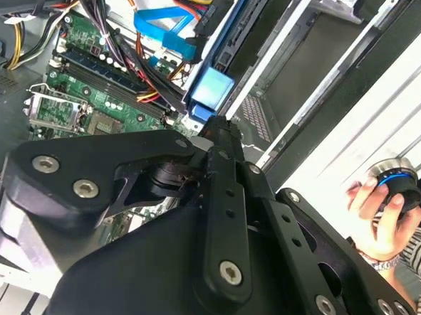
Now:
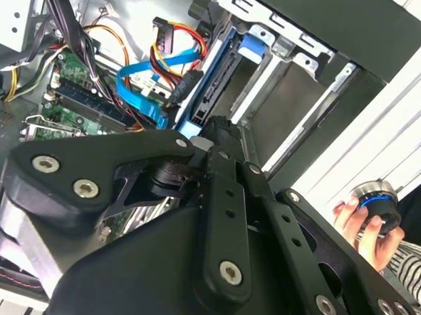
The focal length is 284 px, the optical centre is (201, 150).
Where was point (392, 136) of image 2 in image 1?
[414, 109]
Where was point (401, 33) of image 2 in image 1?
out of view
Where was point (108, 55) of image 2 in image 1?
[118, 19]
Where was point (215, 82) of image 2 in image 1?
[242, 22]
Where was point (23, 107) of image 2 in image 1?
[27, 77]
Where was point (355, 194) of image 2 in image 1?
[372, 173]
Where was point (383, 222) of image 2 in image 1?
[404, 201]
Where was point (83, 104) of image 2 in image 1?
[91, 69]
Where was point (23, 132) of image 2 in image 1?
[27, 102]
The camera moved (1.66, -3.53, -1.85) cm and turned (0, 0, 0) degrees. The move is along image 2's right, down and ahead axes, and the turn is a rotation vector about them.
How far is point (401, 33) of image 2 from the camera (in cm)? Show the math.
Same point in image 1: out of view, so can't triangulate
Depth by eye ≈ 16.2 cm
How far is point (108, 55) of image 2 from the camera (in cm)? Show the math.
Same point in image 1: (118, 19)
Lens distortion: small
Corrected for the turn = (118, 19) rotated by (0, 0, 0) degrees = (118, 19)
Disparity in y = 19 - 55 = -36 px
Pixels from centre = 19 - 150 = -131 px
Depth = (focal length · move down - pixels from centre · move ahead) / disparity = (284 · (-3.53) - (-131) · (-1.85)) / (-36) = (-1002.52 - 242.35) / (-36) = -1244.87 / (-36) = 34.6 cm
